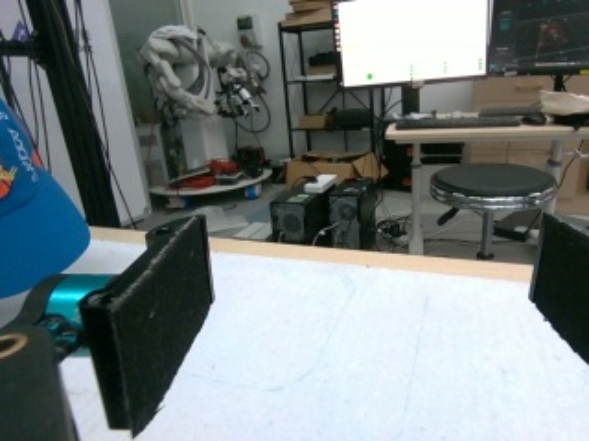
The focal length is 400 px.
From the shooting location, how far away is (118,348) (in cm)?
6.5

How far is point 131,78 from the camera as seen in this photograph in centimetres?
327.9

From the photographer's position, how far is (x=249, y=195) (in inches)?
126.11

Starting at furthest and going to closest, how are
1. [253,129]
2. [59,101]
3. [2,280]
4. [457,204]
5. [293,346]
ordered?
[253,129]
[59,101]
[457,204]
[2,280]
[293,346]

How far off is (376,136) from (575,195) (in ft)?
4.67

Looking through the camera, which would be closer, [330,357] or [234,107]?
[330,357]

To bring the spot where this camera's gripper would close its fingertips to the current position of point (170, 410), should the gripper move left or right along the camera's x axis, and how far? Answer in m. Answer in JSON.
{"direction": "left", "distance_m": 0.101}

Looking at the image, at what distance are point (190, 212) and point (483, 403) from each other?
2859mm

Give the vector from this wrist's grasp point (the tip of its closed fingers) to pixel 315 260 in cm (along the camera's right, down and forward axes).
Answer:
(0.8, 3.9, 37.3)

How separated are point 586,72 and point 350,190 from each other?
104.9 cm

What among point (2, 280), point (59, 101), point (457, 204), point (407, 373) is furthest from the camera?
point (59, 101)

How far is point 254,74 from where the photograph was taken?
350.7cm

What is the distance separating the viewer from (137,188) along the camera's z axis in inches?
99.95

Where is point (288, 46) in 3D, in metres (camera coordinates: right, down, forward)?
(-0.049, -1.520, 3.503)

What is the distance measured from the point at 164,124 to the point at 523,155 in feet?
8.67

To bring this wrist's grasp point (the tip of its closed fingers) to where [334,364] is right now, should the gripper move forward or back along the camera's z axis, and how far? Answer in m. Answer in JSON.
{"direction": "forward", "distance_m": 0.184}

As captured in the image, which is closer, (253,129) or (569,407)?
(569,407)

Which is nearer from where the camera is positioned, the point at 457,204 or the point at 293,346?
the point at 293,346

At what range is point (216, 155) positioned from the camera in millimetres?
3344

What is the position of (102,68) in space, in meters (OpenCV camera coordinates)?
(-1.045, -0.831, 2.272)

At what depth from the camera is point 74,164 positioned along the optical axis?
1484mm

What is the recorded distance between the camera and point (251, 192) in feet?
10.48

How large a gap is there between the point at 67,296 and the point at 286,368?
245 millimetres

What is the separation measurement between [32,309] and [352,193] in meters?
1.73

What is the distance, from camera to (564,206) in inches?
88.93

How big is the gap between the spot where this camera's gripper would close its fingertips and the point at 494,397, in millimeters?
198

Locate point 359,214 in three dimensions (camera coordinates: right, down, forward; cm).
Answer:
(30.0, -2.9, 179.9)
